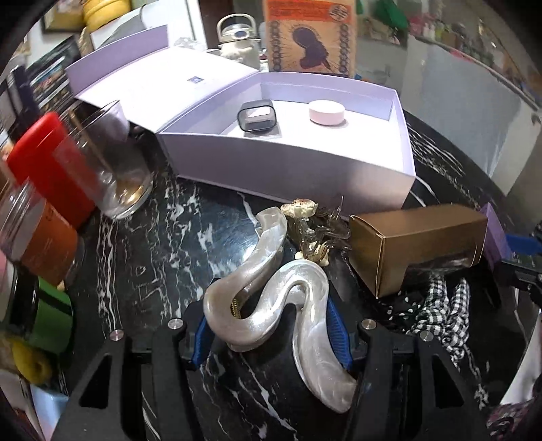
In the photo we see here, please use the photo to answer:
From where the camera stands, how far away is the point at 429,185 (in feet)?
0.565

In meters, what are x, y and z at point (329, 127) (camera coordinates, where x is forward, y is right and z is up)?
(0.238, 0.076, 0.131)

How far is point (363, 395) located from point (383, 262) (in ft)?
0.204

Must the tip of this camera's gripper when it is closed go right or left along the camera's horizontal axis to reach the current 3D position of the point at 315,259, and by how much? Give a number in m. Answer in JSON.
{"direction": "right", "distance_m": 0.028}

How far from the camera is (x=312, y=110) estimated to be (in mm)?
233

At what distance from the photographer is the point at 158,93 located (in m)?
0.189

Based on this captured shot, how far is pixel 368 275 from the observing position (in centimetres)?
10.3

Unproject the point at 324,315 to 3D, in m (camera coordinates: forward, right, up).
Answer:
(0.085, 0.024, -0.038)

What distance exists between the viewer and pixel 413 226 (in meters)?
0.089

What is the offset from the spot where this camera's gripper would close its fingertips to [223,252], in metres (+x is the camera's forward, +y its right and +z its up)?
(0.022, -0.035, 0.018)

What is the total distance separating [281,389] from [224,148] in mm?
172

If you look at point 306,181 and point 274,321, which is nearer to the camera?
point 274,321

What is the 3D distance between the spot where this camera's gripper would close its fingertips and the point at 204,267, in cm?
5.1

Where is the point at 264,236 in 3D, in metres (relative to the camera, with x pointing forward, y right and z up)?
(0.120, -0.003, -0.004)

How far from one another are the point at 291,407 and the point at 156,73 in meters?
0.393

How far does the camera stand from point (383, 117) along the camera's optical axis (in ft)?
0.809

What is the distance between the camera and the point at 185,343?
0.067 metres

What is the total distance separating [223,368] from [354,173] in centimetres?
14.6

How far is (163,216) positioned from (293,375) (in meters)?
0.172

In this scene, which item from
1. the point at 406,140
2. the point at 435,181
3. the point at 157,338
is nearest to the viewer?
the point at 157,338

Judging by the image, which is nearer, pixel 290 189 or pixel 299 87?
pixel 290 189

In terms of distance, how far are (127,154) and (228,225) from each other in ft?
0.404

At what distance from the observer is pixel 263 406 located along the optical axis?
8.8cm

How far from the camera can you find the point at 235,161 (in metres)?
0.158

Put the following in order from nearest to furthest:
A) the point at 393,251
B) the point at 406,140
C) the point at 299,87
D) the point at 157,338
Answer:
the point at 157,338 < the point at 393,251 < the point at 406,140 < the point at 299,87

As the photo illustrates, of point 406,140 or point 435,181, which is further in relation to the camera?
point 435,181

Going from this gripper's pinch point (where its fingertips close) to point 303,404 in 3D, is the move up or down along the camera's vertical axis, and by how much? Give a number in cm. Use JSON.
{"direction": "down", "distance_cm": 6.6}
